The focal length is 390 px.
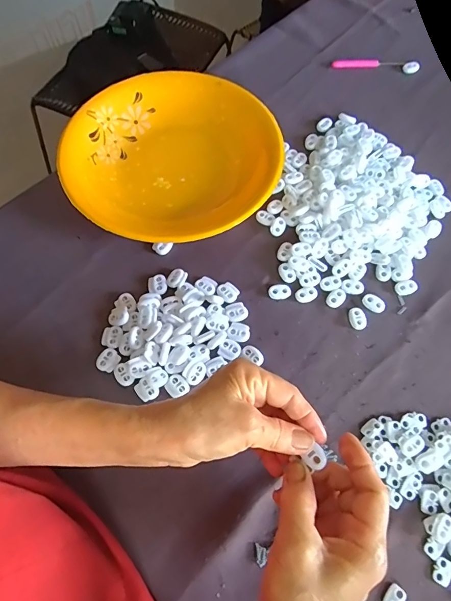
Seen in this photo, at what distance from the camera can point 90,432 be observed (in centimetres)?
24.9

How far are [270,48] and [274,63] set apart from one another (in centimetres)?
3.6

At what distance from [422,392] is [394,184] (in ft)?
0.779

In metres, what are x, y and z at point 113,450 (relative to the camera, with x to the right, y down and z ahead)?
(-0.071, 0.095, 0.249)

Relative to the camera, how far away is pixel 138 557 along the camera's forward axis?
1.012ft

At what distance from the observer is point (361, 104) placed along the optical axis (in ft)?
1.726

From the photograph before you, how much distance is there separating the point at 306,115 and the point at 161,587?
0.534 meters

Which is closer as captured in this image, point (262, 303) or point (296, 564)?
point (296, 564)

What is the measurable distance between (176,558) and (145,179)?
380 mm

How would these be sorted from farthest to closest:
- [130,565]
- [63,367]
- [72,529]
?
[63,367], [130,565], [72,529]

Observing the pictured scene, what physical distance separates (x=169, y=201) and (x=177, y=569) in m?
0.354

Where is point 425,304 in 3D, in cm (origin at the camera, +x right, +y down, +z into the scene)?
(20.6, 0.4, 40.3)

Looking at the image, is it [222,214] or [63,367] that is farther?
[222,214]

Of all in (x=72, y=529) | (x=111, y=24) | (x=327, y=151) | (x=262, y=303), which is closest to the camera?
(x=72, y=529)

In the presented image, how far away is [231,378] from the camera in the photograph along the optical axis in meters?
0.261

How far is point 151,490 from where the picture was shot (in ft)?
1.073

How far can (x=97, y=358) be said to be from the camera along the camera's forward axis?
1.216 ft

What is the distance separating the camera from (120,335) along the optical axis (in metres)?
0.380

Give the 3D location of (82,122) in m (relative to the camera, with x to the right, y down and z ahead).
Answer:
(-0.168, -0.210, 0.463)

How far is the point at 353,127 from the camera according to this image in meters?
0.497

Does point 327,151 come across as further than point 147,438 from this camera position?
Yes

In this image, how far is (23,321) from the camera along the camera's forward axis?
38.1 cm

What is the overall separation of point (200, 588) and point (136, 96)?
0.521 metres
